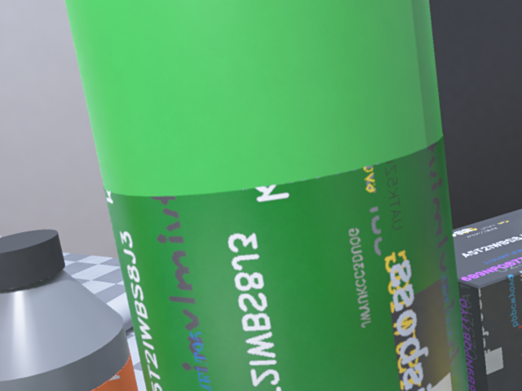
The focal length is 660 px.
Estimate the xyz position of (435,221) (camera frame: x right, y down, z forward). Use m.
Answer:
(0.040, 0.006, 0.150)

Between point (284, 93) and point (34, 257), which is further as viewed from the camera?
point (34, 257)

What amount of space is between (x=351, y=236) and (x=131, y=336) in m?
0.371

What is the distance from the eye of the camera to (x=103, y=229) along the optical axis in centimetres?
300.9

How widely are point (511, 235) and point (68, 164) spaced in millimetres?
2769

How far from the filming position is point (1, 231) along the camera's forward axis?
280.4 cm

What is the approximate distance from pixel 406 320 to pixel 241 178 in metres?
0.049

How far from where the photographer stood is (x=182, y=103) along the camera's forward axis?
13.1 cm

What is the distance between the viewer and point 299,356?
0.455 feet

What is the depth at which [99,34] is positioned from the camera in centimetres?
13.8

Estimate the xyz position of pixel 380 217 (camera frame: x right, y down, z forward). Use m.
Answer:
(0.025, 0.005, 0.138)

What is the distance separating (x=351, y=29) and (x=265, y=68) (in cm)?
1.9

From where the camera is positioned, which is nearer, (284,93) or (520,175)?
(284,93)

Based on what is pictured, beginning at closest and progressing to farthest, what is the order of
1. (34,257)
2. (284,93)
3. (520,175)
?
(284,93)
(34,257)
(520,175)

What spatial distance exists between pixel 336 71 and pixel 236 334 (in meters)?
0.058

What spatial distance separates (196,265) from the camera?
0.139m

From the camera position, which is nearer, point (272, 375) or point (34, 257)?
point (272, 375)

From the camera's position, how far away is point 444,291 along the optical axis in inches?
6.07

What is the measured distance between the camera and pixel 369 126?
5.28 inches

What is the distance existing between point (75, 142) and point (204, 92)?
2.901 meters

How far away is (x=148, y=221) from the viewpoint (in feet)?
0.471

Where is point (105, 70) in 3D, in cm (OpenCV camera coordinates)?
(-3.3, -2.7, 14.0)

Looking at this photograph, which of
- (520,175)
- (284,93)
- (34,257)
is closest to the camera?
(284,93)
